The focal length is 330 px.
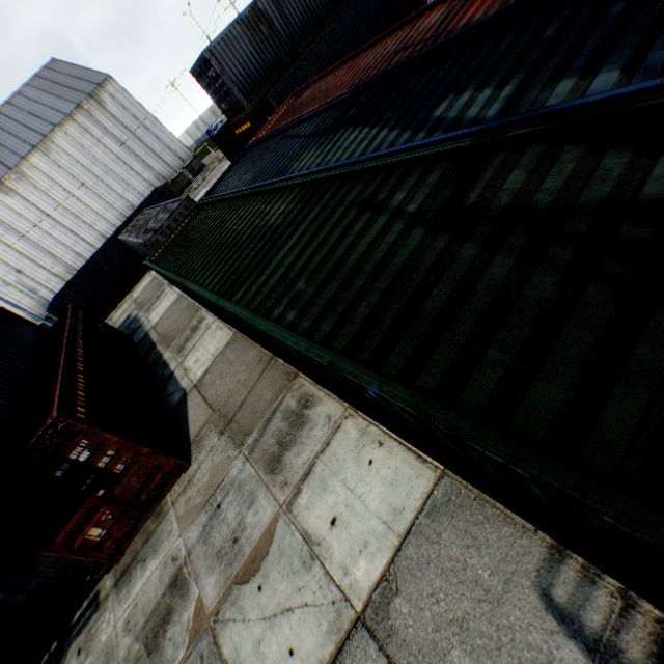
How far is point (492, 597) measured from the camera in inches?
139

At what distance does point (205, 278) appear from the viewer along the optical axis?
595cm

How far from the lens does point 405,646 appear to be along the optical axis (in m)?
3.72

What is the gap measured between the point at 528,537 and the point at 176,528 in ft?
22.1

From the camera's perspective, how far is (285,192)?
6062mm

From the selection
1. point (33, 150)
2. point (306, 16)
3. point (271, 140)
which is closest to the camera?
point (271, 140)

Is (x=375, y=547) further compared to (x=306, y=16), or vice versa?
(x=306, y=16)

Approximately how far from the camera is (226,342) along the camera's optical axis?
10.6 m

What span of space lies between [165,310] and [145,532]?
11.5 metres

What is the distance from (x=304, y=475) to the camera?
5.87 meters

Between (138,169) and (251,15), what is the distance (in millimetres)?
24285

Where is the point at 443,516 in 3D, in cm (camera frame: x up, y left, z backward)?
(-234, -142, -422)

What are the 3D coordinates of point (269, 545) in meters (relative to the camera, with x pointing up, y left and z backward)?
(-3.53, 1.04, -5.50)

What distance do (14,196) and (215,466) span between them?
127 feet

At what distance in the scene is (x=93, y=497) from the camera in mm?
7004

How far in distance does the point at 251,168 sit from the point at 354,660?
398 inches

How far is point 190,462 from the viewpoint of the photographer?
8.12 m

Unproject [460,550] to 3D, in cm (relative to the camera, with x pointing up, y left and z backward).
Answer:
(-258, -151, -392)

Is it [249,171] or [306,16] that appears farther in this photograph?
[306,16]

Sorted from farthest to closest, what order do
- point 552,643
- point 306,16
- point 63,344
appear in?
point 306,16, point 63,344, point 552,643

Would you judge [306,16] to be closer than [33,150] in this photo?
Yes

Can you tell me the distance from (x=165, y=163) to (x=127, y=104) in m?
6.07

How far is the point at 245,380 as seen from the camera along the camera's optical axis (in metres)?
8.75
